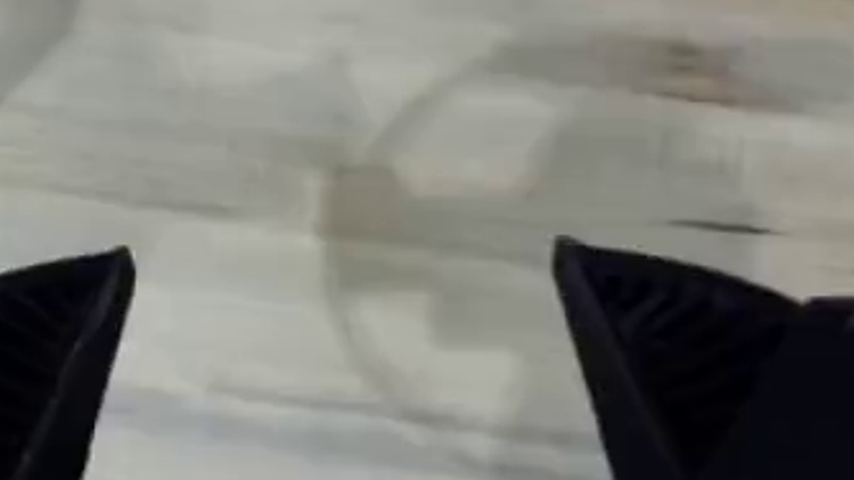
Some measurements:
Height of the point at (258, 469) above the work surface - 0 in
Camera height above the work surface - 18 in
